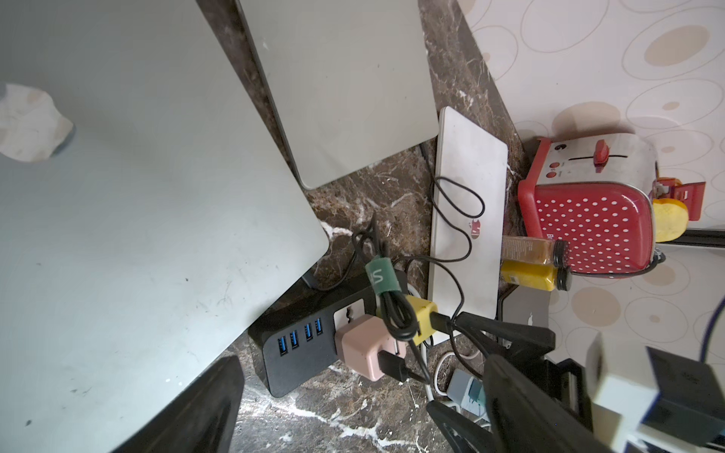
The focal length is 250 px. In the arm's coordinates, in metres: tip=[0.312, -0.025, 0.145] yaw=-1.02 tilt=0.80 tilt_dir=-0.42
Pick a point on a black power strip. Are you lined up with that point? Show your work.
Black power strip: pixel (293, 334)
Where the gripper would land if it went straight down: (252, 293)
Gap right in the image ≈ 0.025 m
Gap up in the image ≈ -0.030 m
Image right, in the arm's axes = (cos(yaw), sin(yaw)) = (cos(-1.02), sin(-1.02)) = (0.523, -0.852)
Image up, in the arm's axes = (-sin(yaw), cos(yaw)) = (0.852, 0.523)
Move = gap right * image right + gap up * image up = 0.025 * (0.523, -0.852) + (-0.030) * (0.852, 0.523) = (-0.012, -0.037) m
Target = tip + move = (0.312, -0.025) + (-0.012, -0.037) = (0.300, -0.062) m
Distance to move = sqrt((-0.012)^2 + (-0.037)^2) = 0.039 m
Lined up (within 0.02 m)? 0.039 >= 0.02, so no
